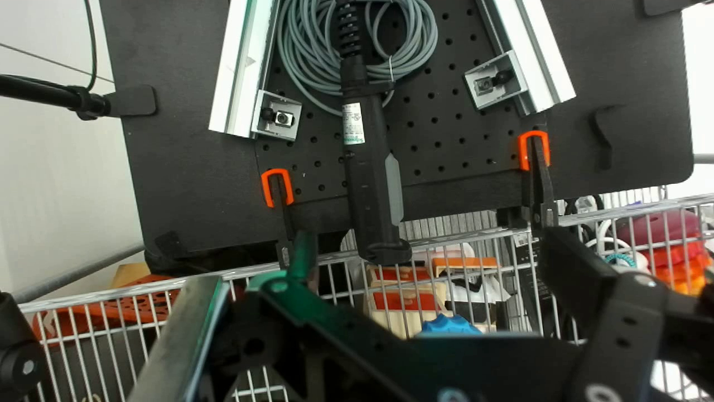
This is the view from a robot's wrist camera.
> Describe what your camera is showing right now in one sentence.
A black handheld tool with a coiled grey cable lies on a dark perforated board between two metal rails, with wire baskets of colourful items below.
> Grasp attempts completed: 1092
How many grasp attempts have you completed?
I have completed 1092 grasp attempts.
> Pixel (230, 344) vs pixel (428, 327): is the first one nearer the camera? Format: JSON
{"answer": true}
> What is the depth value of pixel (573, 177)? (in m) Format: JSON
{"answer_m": 0.448}
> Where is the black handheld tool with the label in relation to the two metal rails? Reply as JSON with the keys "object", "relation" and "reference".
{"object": "black handheld tool", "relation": "between", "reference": "two metal rails"}
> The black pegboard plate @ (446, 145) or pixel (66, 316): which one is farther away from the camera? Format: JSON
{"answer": "pixel (66, 316)"}
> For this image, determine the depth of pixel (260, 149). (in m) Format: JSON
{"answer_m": 0.442}
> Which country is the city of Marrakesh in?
Marrakesh is in Morocco.
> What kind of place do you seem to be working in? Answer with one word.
Workshop
